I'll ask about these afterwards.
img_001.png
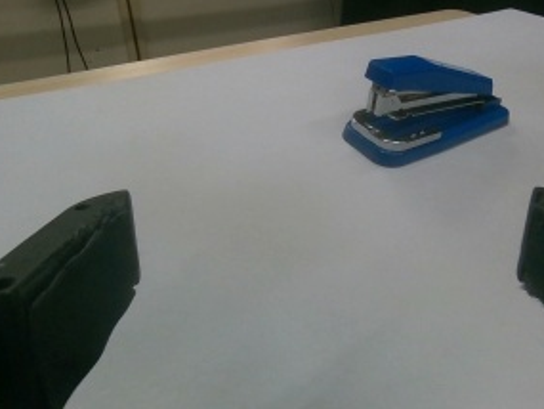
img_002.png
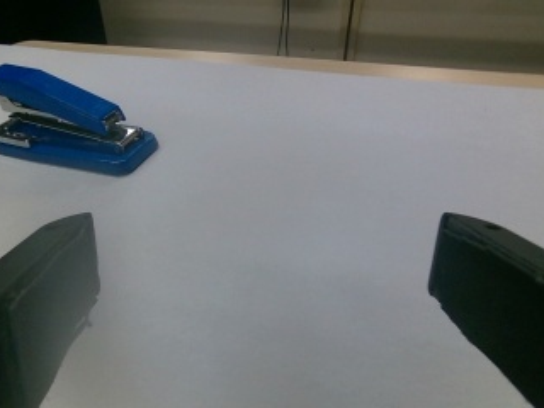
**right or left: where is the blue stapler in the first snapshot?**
right

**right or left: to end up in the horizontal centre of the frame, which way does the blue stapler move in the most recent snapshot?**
right

